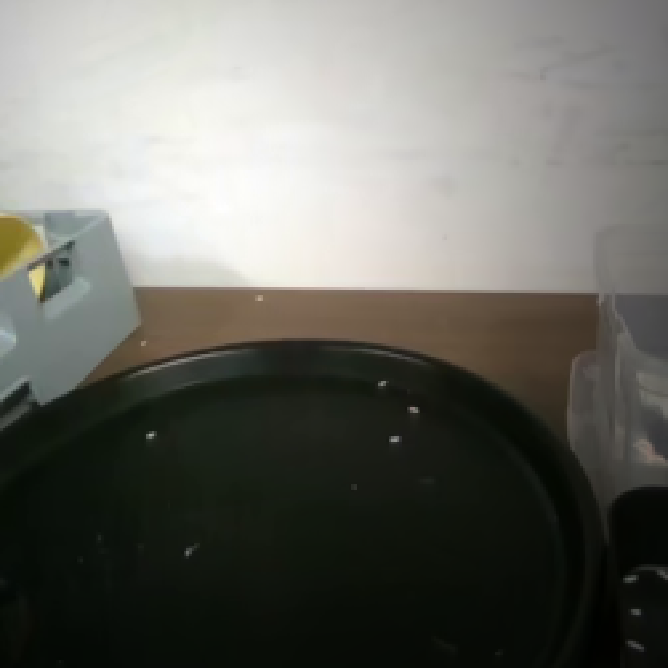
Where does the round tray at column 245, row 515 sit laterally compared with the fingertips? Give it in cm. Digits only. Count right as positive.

-5.4

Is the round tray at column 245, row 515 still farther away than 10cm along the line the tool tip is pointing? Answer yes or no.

Yes.

